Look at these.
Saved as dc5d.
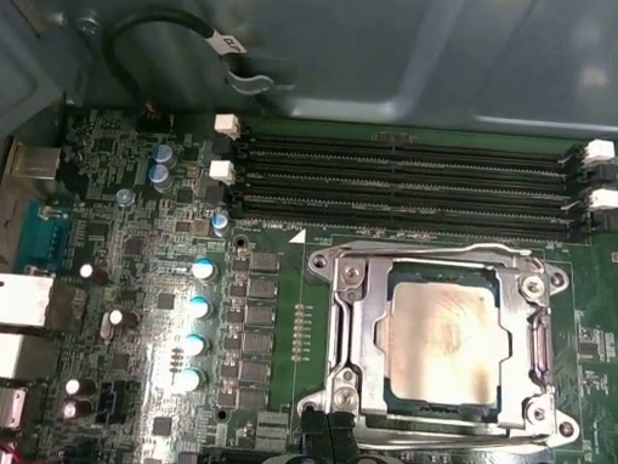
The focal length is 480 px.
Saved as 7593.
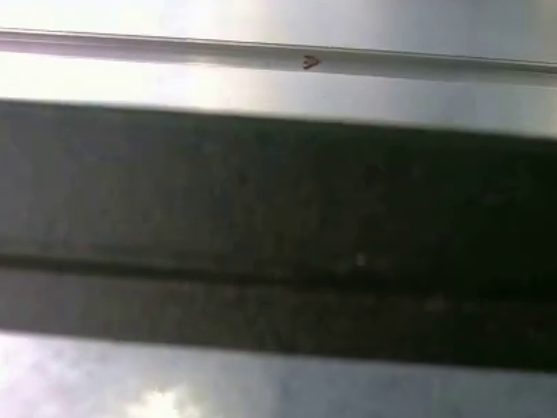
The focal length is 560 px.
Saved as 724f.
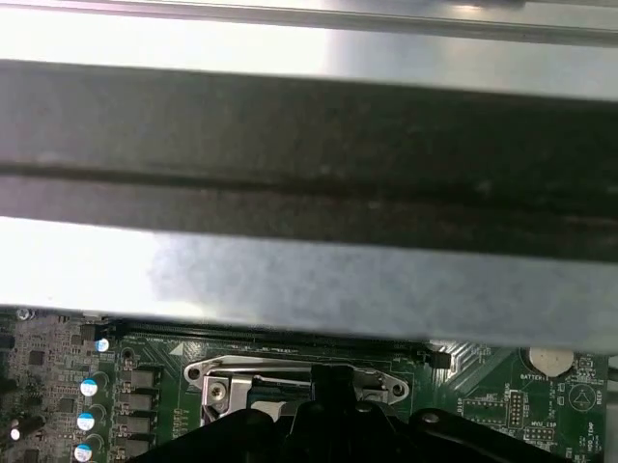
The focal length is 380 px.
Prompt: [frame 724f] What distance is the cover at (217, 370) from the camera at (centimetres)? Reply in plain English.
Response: The camera depth at the cover at (217, 370) is 17.2 cm.

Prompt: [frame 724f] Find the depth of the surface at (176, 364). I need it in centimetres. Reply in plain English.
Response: The surface at (176, 364) lies at roughly 17.6 cm from the camera.

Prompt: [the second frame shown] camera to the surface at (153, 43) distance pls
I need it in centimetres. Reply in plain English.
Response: The surface at (153, 43) sits 22.4 cm from the camera.

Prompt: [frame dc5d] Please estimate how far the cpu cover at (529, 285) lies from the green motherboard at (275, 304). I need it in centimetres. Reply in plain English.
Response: Between the cpu cover at (529, 285) and the green motherboard at (275, 304), the distance is 9.8 cm.

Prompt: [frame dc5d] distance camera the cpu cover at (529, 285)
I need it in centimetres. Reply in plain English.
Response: The photo places the cpu cover at (529, 285) at a depth of 18.5 cm.

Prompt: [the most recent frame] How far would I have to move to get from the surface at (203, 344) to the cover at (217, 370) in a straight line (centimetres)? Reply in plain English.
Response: Measured point to point, the surface at (203, 344) and the cover at (217, 370) are 1.4 cm apart.

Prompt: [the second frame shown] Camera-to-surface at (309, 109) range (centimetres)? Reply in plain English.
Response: The surface at (309, 109) is at a depth of 21.7 cm.

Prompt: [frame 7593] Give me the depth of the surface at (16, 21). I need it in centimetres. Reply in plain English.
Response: The surface at (16, 21) is at a depth of 23.0 cm.

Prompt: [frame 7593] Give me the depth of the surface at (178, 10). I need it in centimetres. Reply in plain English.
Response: The distance from the camera to the surface at (178, 10) is 22.3 cm.

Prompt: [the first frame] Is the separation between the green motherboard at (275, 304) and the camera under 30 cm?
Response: yep

